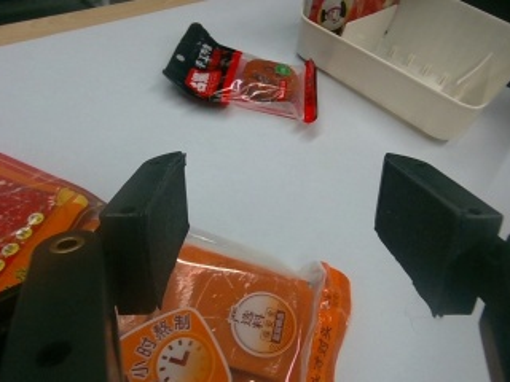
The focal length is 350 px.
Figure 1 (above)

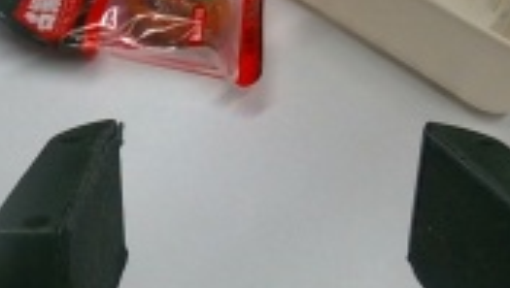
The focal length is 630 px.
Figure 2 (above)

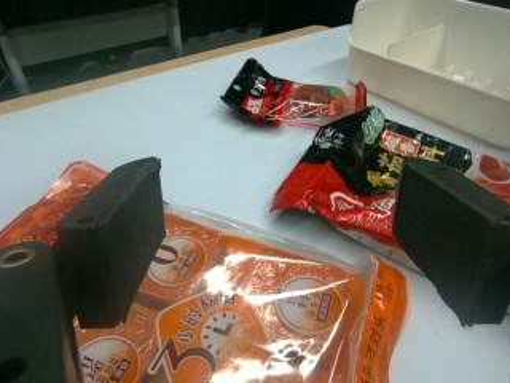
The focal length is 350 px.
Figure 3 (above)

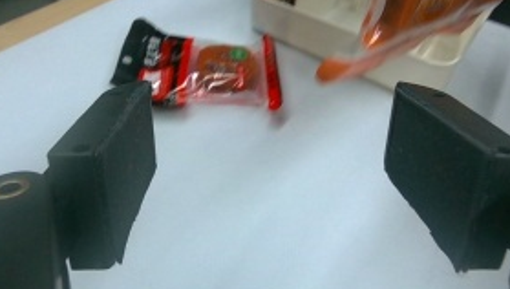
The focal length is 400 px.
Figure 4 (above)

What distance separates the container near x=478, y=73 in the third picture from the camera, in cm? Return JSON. {"value_cm": 43.1}
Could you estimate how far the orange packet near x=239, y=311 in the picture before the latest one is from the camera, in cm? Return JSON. {"value_cm": 17.9}
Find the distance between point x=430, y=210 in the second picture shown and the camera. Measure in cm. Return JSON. {"value_cm": 10.4}
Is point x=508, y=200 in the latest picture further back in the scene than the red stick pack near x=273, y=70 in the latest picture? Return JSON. {"value": false}
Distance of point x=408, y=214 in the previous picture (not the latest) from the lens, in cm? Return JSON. {"value_cm": 9.7}
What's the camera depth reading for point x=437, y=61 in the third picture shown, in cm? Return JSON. {"value_cm": 46.3}
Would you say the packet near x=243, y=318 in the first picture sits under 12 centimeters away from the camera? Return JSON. {"value": false}
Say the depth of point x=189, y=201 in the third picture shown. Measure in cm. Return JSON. {"value_cm": 27.0}
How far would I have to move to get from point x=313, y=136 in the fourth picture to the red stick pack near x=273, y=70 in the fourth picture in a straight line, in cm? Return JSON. {"value_cm": 7.6}
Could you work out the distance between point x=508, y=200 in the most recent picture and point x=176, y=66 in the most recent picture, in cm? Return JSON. {"value_cm": 33.1}
